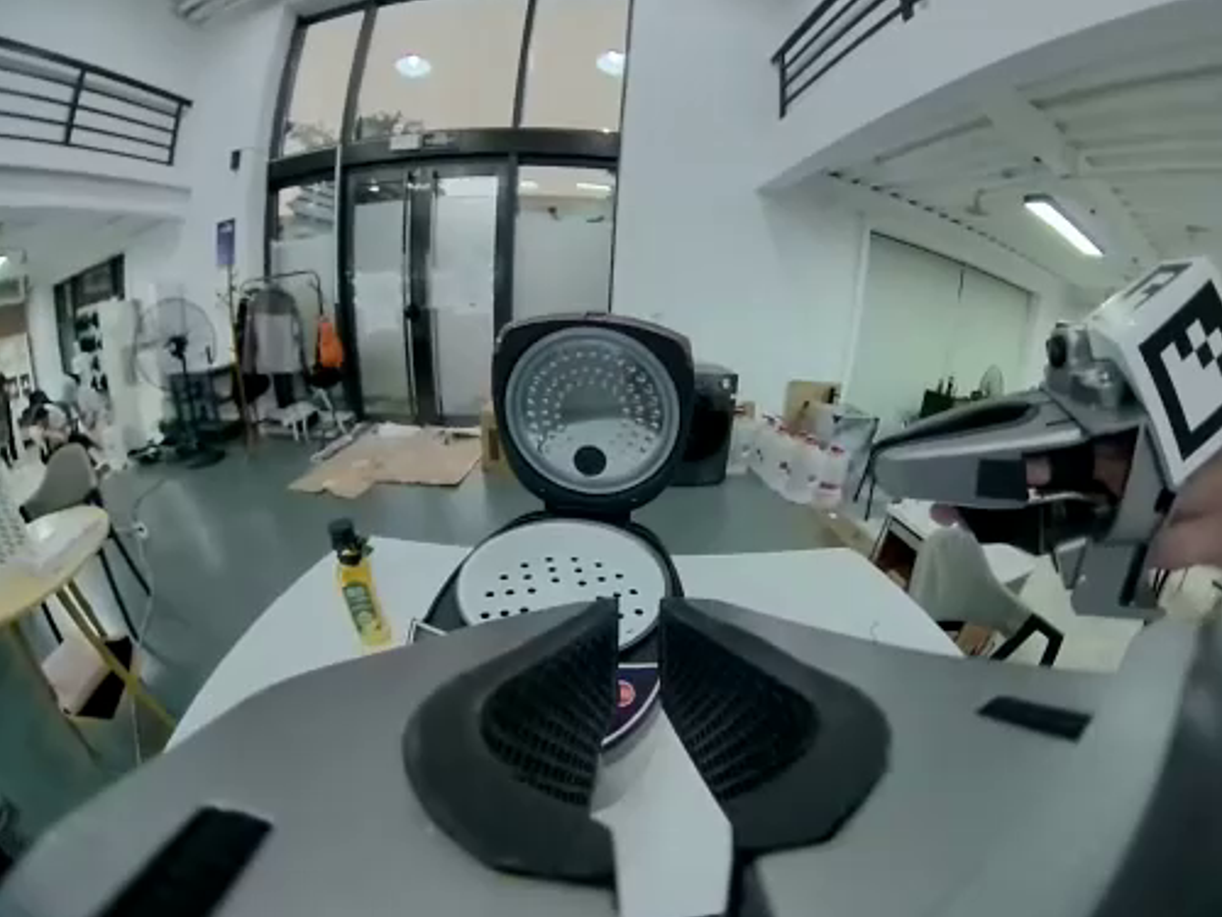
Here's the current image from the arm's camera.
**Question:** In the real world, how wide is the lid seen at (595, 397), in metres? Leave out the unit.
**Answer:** 0.258

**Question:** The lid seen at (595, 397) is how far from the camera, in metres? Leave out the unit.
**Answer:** 0.476

